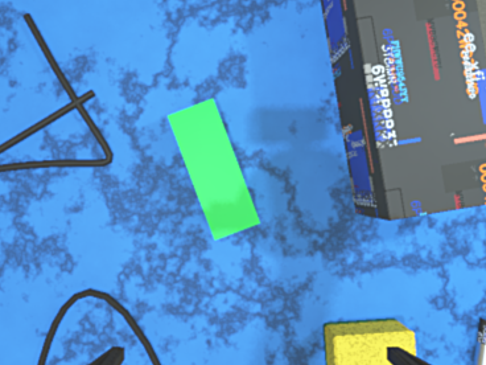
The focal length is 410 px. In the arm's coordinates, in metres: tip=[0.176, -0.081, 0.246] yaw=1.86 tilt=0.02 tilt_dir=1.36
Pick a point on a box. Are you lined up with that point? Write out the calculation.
Box: at (411, 72)
Spot straight below the gripper: (230, 248)
Offset right in the image ≈ 0.131 m
Offset up in the image ≈ 0.140 m
Image right, in the arm's axes = (cos(yaw), sin(yaw)) = (cos(1.86), sin(1.86)) = (-0.285, 0.958)
Image up, in the arm's axes = (-sin(yaw), cos(yaw)) = (-0.958, -0.285)
Move = offset right * image right + offset up * image up = 0.131 * (-0.285, 0.958) + 0.140 * (-0.958, -0.285) = (-0.171, 0.086) m
Goal = tip + move = (0.176, -0.081) + (-0.171, 0.086) = (0.005, 0.005) m
Distance to move = sqrt((-0.171)^2 + 0.086^2) = 0.191 m
Lined up (within 0.02 m)? 0.191 >= 0.02, so no
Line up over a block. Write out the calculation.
Block: at (213, 169)
Spot straight below the gripper: (230, 248)
Offset right in the image ≈ -0.014 m
Offset up in the image ≈ 0.071 m
Image right, in the arm's axes = (cos(yaw), sin(yaw)) = (cos(1.86), sin(1.86)) = (-0.285, 0.958)
Image up, in the arm's axes = (-sin(yaw), cos(yaw)) = (-0.958, -0.285)
Move = offset right * image right + offset up * image up = -0.014 * (-0.285, 0.958) + 0.071 * (-0.958, -0.285) = (-0.064, -0.034) m
Goal = tip + move = (0.176, -0.081) + (-0.064, -0.034) = (0.112, -0.115) m
Distance to move = sqrt((-0.064)^2 + (-0.034)^2) = 0.072 m
Lined up already (within 0.02 m)? 0.072 >= 0.02, so no
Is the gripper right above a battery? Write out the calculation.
Battery: at (485, 347)
Spot straight below the gripper: (230, 248)
Offset right in the image ≈ 0.224 m
Offset up in the image ≈ -0.086 m
Image right, in the arm's axes = (cos(yaw), sin(yaw)) = (cos(1.86), sin(1.86)) = (-0.285, 0.958)
Image up, in the arm's axes = (-sin(yaw), cos(yaw)) = (-0.958, -0.285)
Move = offset right * image right + offset up * image up = 0.224 * (-0.285, 0.958) + (-0.086) * (-0.958, -0.285) = (0.019, 0.239) m
Goal = tip + move = (0.176, -0.081) + (0.019, 0.239) = (0.195, 0.158) m
Distance to move = sqrt(0.019^2 + 0.239^2) = 0.240 m
Lined up (within 0.02 m)? 0.240 >= 0.02, so no
